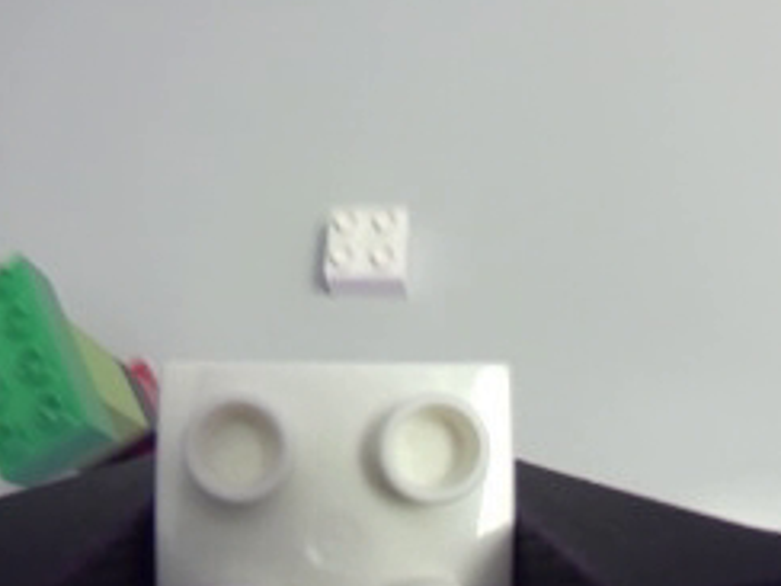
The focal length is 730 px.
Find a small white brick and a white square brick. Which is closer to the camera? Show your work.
Small white brick: pixel (363, 225), depth ≈ 28.9 cm
White square brick: pixel (337, 497), depth ≈ 7.3 cm
Depths: 7.3 < 28.9
Answer: white square brick
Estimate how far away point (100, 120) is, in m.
0.37
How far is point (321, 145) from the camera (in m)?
0.33
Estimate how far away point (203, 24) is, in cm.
38.8
